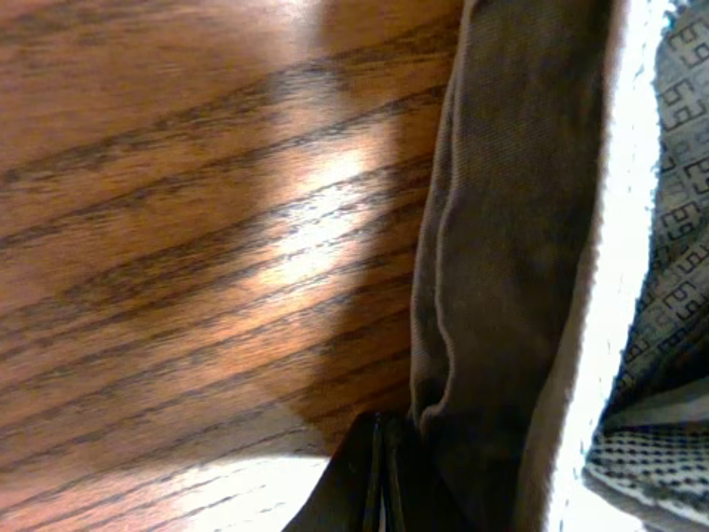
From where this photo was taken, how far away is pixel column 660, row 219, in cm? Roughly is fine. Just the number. 8
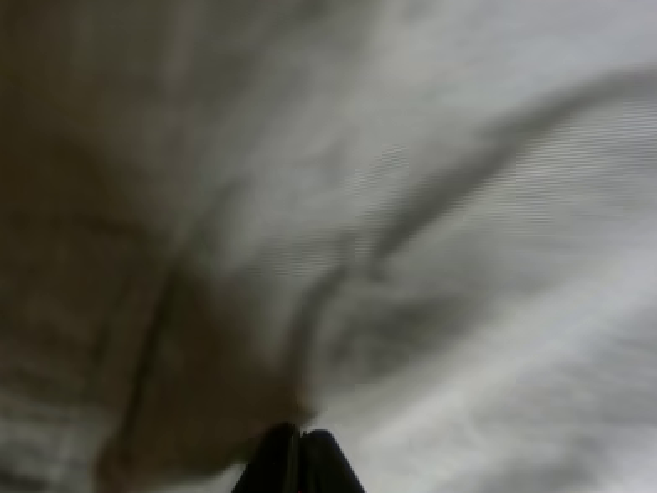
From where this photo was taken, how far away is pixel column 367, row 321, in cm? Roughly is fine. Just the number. 10
